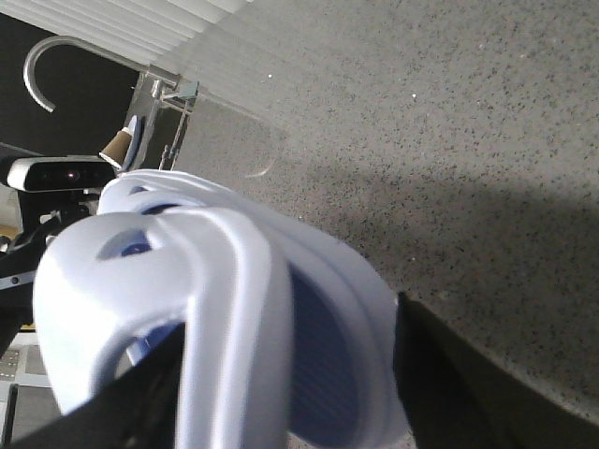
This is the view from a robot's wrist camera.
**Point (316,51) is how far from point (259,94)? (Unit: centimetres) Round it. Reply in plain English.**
The straight-line distance between point (259,94) and point (316,51) is 17 centimetres.

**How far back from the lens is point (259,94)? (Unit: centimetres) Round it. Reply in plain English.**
Point (259,94) has a depth from the camera of 77 centimetres.

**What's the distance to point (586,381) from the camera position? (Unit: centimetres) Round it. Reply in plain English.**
In camera coordinates, point (586,381) has a depth of 24 centimetres.

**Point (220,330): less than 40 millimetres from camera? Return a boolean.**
false

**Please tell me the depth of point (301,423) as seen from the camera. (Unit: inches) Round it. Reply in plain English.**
From where the picture was taken, point (301,423) is about 5 inches away.

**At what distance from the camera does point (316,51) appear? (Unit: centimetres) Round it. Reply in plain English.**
The distance from the camera to point (316,51) is 64 centimetres.

